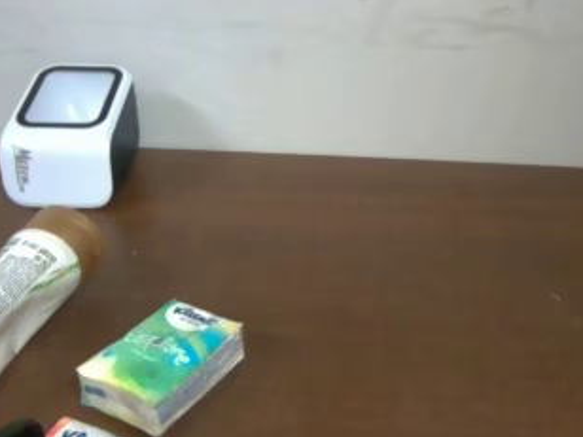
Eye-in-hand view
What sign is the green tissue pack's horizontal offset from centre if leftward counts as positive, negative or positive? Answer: Positive
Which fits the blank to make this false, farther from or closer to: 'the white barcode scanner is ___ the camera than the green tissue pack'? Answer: Closer to
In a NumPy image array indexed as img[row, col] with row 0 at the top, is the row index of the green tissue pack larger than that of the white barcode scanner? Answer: Yes
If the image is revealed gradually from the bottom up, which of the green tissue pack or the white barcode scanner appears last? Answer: The white barcode scanner
